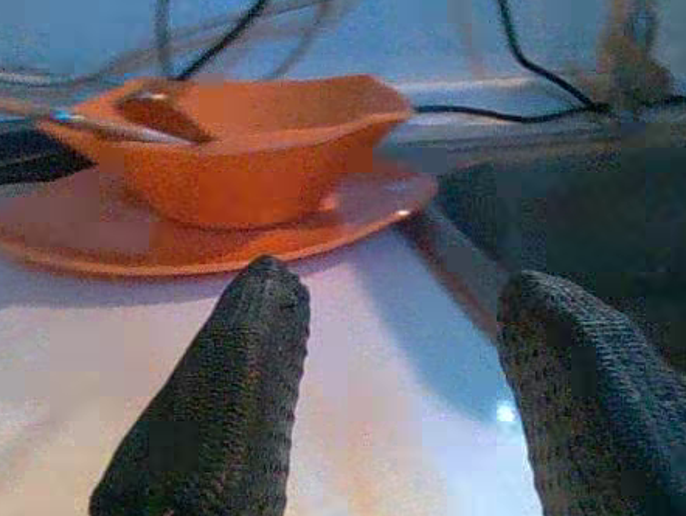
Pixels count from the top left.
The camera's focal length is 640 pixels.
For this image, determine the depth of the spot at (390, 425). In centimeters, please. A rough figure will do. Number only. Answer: 19
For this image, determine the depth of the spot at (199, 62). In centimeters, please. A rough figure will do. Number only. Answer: 49
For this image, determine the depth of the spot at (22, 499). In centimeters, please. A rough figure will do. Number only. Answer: 17
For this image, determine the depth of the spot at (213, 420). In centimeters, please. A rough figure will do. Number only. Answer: 7
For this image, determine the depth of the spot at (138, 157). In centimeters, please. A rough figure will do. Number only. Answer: 27
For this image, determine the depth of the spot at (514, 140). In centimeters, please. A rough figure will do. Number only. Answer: 50
